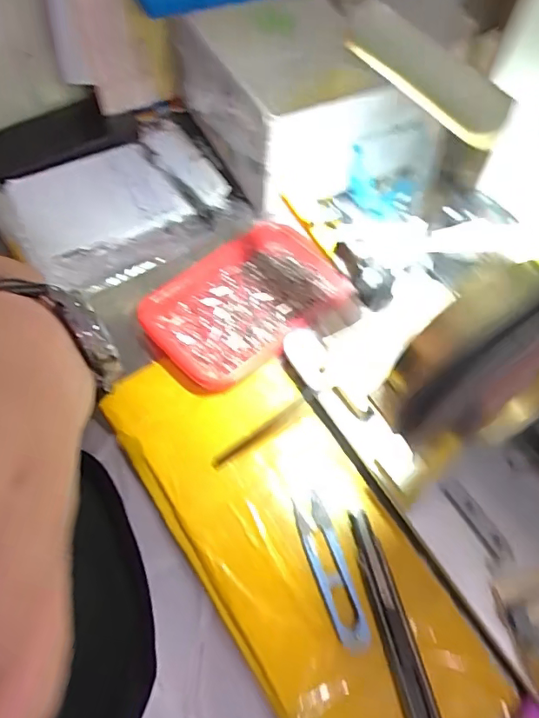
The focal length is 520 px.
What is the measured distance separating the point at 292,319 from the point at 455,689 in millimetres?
280

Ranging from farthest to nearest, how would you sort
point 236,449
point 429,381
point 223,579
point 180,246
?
point 180,246, point 236,449, point 223,579, point 429,381

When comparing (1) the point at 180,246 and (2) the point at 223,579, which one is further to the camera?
(1) the point at 180,246

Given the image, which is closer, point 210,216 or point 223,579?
point 223,579

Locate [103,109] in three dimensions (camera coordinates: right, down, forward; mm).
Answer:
(-187, -280, 588)

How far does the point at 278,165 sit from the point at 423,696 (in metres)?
0.41

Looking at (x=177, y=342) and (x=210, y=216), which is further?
(x=210, y=216)

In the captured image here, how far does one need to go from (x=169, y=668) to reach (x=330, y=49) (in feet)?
1.96

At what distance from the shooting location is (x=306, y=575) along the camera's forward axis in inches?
13.28

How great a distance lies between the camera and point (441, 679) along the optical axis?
31.2cm

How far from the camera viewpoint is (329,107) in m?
0.43

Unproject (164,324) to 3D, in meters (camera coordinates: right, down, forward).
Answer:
(-0.087, -0.029, 0.435)

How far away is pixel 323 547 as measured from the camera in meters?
0.34

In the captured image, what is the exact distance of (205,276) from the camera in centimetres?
46.0

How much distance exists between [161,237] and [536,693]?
0.45 meters

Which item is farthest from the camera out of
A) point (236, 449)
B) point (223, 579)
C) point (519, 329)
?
point (236, 449)

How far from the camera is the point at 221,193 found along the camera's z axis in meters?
0.54

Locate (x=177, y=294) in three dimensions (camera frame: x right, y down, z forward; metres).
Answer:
(-0.077, -0.055, 0.442)

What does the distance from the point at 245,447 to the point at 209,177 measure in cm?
30.2

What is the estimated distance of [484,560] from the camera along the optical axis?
332 mm

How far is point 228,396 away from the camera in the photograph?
401mm

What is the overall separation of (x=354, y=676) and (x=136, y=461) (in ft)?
0.65

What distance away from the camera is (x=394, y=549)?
34.9 cm
